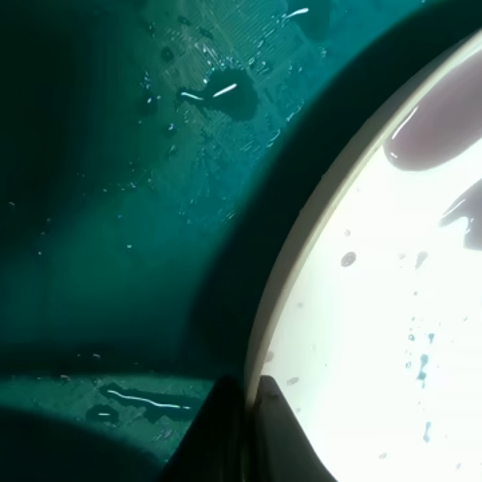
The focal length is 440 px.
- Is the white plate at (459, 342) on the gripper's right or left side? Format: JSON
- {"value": "right"}
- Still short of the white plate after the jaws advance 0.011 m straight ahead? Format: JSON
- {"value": true}
